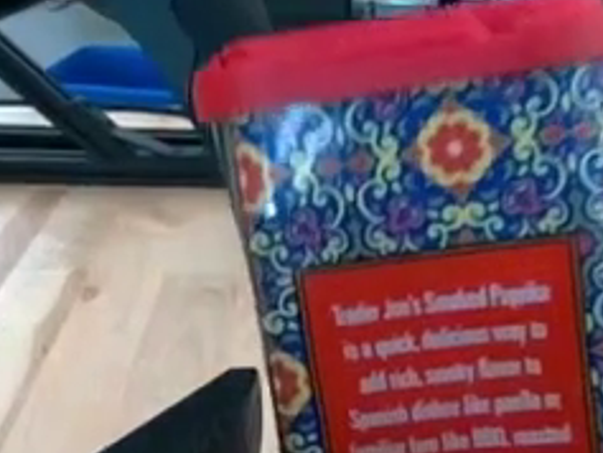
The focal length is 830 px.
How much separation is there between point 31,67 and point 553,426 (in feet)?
1.899

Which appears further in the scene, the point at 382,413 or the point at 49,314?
the point at 49,314

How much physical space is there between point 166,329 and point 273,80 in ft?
1.281

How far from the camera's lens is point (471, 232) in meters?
0.082

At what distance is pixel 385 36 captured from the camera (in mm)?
81

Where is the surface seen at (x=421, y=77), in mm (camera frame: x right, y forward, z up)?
(12, 81, 15)

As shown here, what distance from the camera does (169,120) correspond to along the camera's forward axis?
734 mm

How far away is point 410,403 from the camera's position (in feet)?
0.280

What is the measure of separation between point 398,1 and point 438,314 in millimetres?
2100

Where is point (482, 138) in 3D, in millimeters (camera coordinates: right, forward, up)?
(18, 81, 9)

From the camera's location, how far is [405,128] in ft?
0.268

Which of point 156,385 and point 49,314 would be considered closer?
point 156,385

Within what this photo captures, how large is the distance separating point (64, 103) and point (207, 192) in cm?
12.0

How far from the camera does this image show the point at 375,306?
8.5 cm

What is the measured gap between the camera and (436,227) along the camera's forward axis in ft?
0.271

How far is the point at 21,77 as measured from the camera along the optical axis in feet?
1.963

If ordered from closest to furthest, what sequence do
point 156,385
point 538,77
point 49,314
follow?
1. point 538,77
2. point 156,385
3. point 49,314

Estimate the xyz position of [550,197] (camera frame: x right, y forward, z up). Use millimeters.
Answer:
(25, 81, 3)

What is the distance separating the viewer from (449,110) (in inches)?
3.18

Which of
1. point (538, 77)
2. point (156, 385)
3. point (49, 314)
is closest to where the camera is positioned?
point (538, 77)

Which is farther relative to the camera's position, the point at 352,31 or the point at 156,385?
the point at 156,385

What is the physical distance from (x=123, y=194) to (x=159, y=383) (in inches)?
9.27

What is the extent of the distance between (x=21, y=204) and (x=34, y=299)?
0.442 ft
